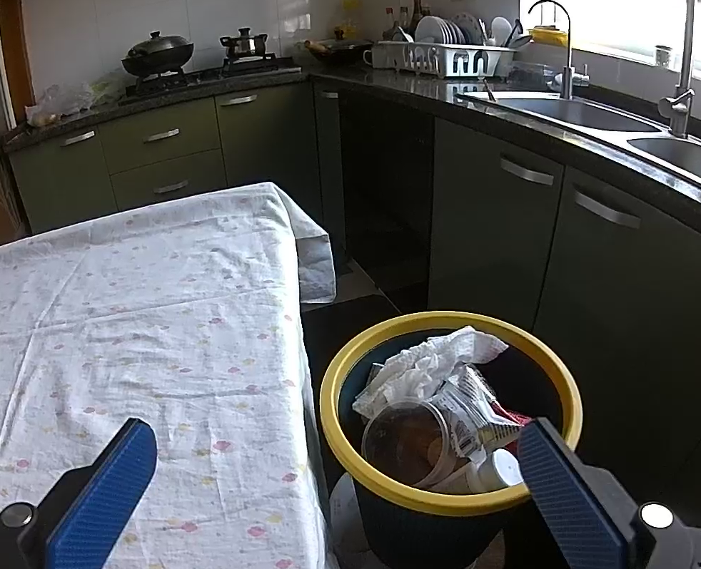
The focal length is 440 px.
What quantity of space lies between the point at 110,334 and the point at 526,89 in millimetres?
1181

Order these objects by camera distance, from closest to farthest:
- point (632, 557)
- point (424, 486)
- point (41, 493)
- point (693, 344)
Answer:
1. point (632, 557)
2. point (41, 493)
3. point (424, 486)
4. point (693, 344)

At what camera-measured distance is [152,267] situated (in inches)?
18.71

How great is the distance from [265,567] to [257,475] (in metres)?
0.06

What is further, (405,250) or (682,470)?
(405,250)

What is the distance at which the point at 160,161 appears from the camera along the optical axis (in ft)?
4.99

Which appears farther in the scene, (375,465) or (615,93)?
(615,93)

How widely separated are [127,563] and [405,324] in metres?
0.34

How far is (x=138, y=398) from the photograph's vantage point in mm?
305

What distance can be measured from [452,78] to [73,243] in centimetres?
114.0

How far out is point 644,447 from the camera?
1.837 ft

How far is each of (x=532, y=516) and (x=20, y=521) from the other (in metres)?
1.04

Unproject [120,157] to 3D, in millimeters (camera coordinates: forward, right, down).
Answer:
(1449, -861, -490)

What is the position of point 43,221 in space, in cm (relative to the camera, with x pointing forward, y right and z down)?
(142.5, -121.0, -26.6)

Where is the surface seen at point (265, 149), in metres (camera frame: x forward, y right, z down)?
(1.650, -0.331, -0.533)

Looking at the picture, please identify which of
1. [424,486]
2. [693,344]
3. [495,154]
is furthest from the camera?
[495,154]

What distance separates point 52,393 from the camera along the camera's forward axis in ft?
1.00

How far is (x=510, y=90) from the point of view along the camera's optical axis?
3.388 ft

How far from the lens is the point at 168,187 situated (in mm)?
1577

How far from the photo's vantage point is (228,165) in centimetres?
162.8

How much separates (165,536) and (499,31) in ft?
4.89

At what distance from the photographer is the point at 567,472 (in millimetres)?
80

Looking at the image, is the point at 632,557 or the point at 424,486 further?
the point at 424,486
